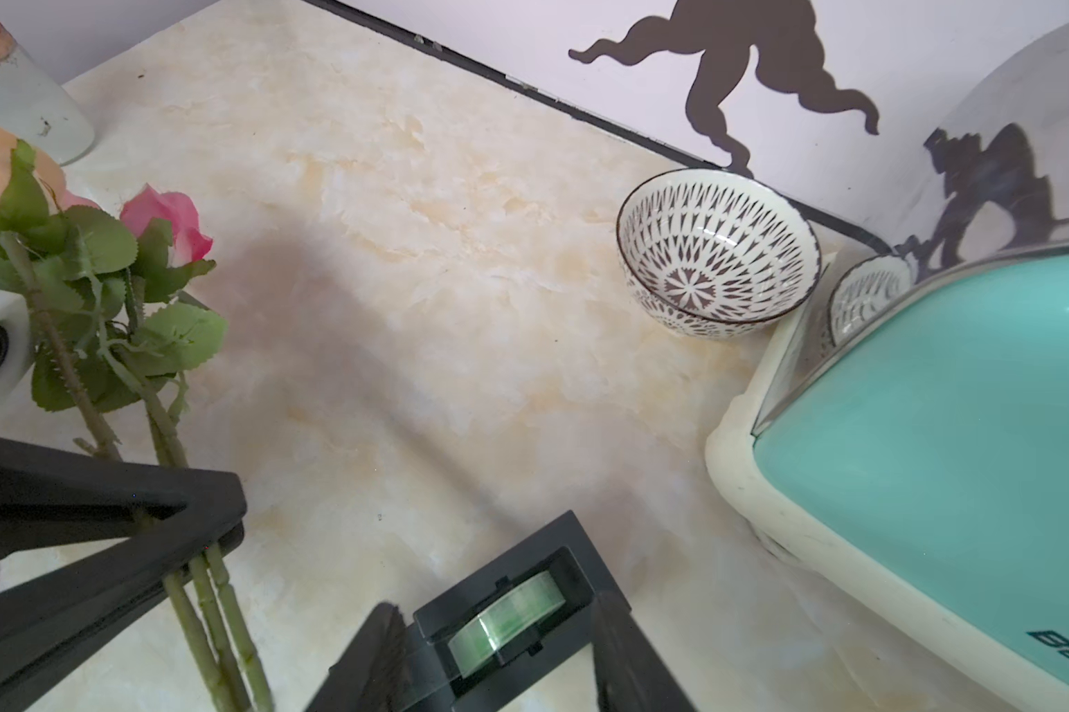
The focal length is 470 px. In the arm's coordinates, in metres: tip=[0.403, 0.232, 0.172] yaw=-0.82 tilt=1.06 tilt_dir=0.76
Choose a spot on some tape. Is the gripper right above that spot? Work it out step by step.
Tape: at (511, 619)
Going straight down, the gripper lands at: (502, 658)
Offset right in the picture ≈ 0.003 m
Offset up in the picture ≈ 0.011 m
Picture right, in the arm's axes = (cos(yaw), sin(yaw)) = (cos(-0.82), sin(-0.82)) = (0.682, -0.731)
Picture up, in the arm's axes = (-sin(yaw), cos(yaw)) = (0.731, 0.682)
Move = offset right × picture right + offset up × picture up = 0.003 × (0.682, -0.731) + 0.011 × (0.731, 0.682) = (0.010, 0.005) m
New position = tip + move = (0.403, 0.232) + (0.010, 0.005) = (0.413, 0.237) m
Distance to move = √(0.010² + 0.005²) = 0.011 m
Lined up (within 0.02 m)? 0.011 < 0.02, so yes
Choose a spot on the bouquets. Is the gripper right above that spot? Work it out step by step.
Bouquets: at (85, 270)
Going straight down, the gripper lands at: (502, 658)
Offset right in the picture ≈ -0.181 m
Offset up in the picture ≈ 0.130 m
Picture right, in the arm's axes = (cos(yaw), sin(yaw)) = (cos(-0.82), sin(-0.82)) = (0.682, -0.731)
Picture up, in the arm's axes = (-sin(yaw), cos(yaw)) = (0.731, 0.682)
Move = offset right × picture right + offset up × picture up = -0.181 × (0.682, -0.731) + 0.130 × (0.731, 0.682) = (-0.028, 0.221) m
New position = tip + move = (0.403, 0.232) + (-0.028, 0.221) = (0.375, 0.453) m
Distance to move = √((-0.028)² + 0.221²) = 0.223 m
Lined up (within 0.02 m)? 0.223 ≥ 0.02, so no
